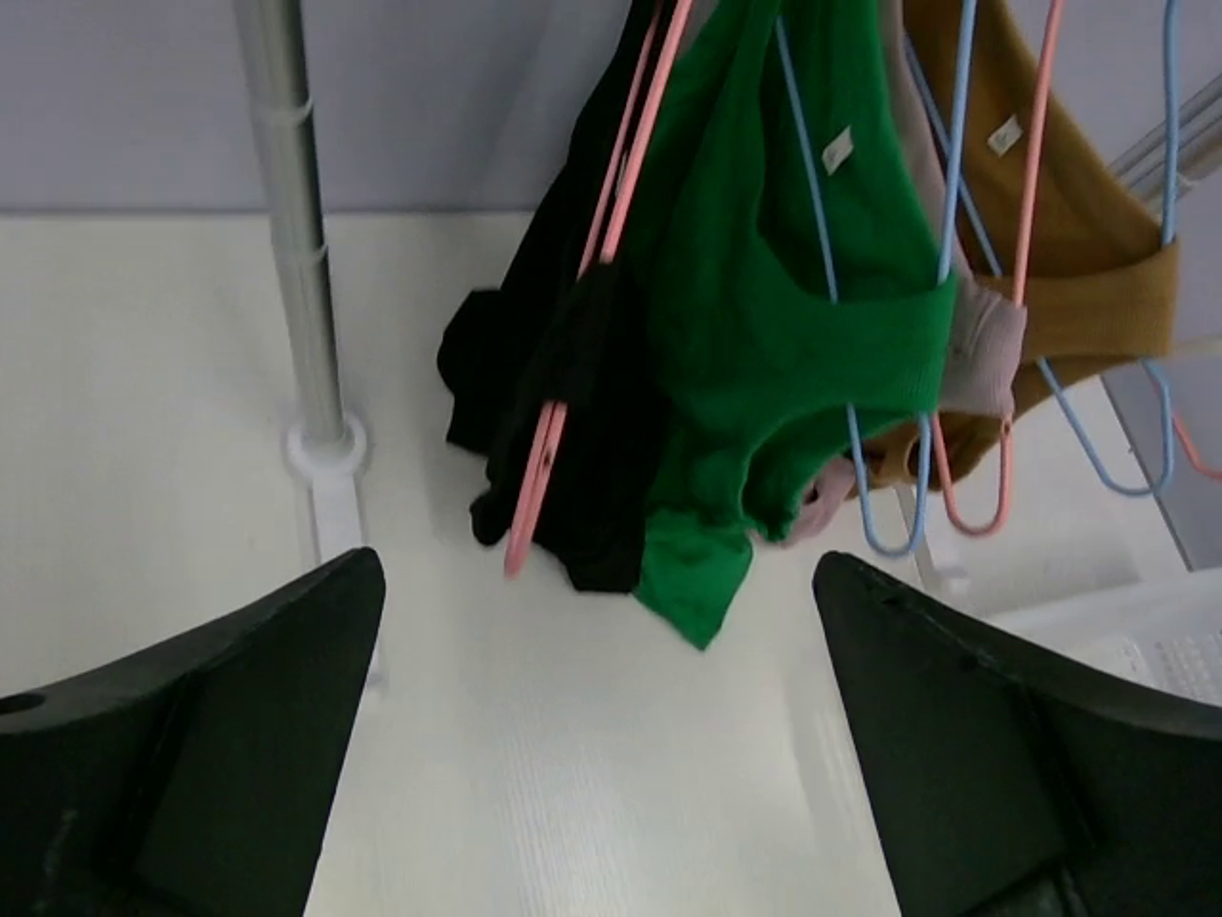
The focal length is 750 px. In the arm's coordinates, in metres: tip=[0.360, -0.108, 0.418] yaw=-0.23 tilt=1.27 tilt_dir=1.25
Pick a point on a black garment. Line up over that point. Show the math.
Black garment: at (554, 335)
Where the gripper would land: (443, 710)
Gap right in the picture: about 0.003 m
Gap up in the picture: about 0.101 m
Picture right, in the arm's axes = (cos(yaw), sin(yaw)) = (cos(-0.23), sin(-0.23)) = (0.974, -0.228)
Picture up, in the arm's axes = (-sin(yaw), cos(yaw)) = (0.228, 0.974)
Move = gap right * picture right + gap up * picture up = 0.003 * (0.974, -0.228) + 0.101 * (0.228, 0.974) = (0.026, 0.098) m
New position = tip + move = (0.360, -0.108) + (0.026, 0.098) = (0.386, -0.010) m
Length of the move = sqrt(0.026^2 + 0.098^2) = 0.101 m
Lined up to begin with (within 0.02 m)? 0.101 >= 0.02, so no
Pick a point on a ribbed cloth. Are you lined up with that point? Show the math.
Ribbed cloth: at (1100, 277)
Where the gripper would land: (443, 710)
Gap right in the picture: about 0.258 m
Gap up in the picture: about 0.174 m
Picture right, in the arm's axes = (cos(yaw), sin(yaw)) = (cos(-0.23), sin(-0.23)) = (0.974, -0.228)
Picture up, in the arm's axes = (-sin(yaw), cos(yaw)) = (0.228, 0.974)
Move = gap right * picture right + gap up * picture up = 0.258 * (0.974, -0.228) + 0.174 * (0.228, 0.974) = (0.291, 0.111) m
New position = tip + move = (0.360, -0.108) + (0.291, 0.111) = (0.651, 0.003) m
Length of the move = sqrt(0.291^2 + 0.111^2) = 0.311 m
Lined up (within 0.02 m)? 0.311 >= 0.02, so no
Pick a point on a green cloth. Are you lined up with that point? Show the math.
Green cloth: at (760, 362)
Where the gripper would land: (443, 710)
Gap right in the picture: about 0.135 m
Gap up in the picture: about 0.168 m
Picture right, in the arm's axes = (cos(yaw), sin(yaw)) = (cos(-0.23), sin(-0.23)) = (0.974, -0.228)
Picture up, in the arm's axes = (-sin(yaw), cos(yaw)) = (0.228, 0.974)
Move = gap right * picture right + gap up * picture up = 0.135 * (0.974, -0.228) + 0.168 * (0.228, 0.974) = (0.170, 0.133) m
New position = tip + move = (0.360, -0.108) + (0.170, 0.133) = (0.530, 0.025) m
Length of the move = sqrt(0.170^2 + 0.133^2) = 0.216 m
Lined up (within 0.02 m)? 0.216 >= 0.02, so no
